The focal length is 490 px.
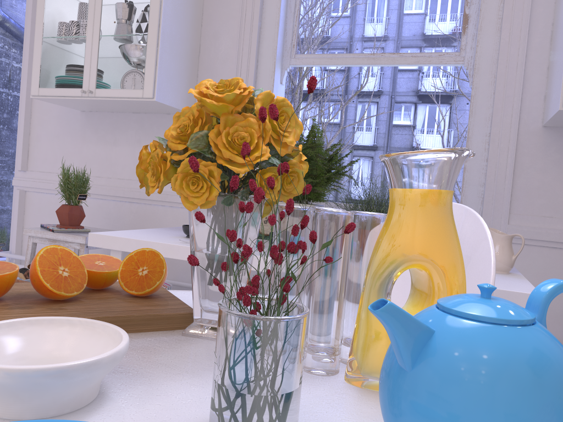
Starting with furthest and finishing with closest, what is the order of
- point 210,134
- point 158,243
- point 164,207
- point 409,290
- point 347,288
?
point 164,207, point 158,243, point 409,290, point 347,288, point 210,134

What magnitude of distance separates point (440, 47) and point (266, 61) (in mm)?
921

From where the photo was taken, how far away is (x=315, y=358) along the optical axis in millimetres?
545

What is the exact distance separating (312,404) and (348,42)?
8.12 ft

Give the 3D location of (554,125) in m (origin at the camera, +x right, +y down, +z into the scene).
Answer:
(1.21, -0.38, 2.15)

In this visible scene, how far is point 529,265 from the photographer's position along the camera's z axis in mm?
2228

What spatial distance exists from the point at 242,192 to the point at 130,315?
22cm

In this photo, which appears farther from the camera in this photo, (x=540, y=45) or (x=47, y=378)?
(x=540, y=45)

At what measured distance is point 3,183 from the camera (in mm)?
4062

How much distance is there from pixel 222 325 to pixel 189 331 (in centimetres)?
28

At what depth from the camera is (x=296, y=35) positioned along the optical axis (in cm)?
275

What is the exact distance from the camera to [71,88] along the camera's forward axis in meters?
2.61

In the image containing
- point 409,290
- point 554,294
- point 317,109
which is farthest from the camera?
point 317,109

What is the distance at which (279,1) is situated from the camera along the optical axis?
2.67 meters

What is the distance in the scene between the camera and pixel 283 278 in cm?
40

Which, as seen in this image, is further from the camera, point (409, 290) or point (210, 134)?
point (409, 290)

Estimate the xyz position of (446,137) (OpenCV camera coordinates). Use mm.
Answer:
(1868, -830, 5512)

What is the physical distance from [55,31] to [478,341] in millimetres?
2902

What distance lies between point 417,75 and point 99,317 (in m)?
5.58

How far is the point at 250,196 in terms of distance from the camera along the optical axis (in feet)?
2.05

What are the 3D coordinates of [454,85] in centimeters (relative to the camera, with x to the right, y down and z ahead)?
(195, -141, 548)

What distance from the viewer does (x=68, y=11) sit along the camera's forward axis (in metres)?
2.62

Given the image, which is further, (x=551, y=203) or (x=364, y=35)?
(x=364, y=35)
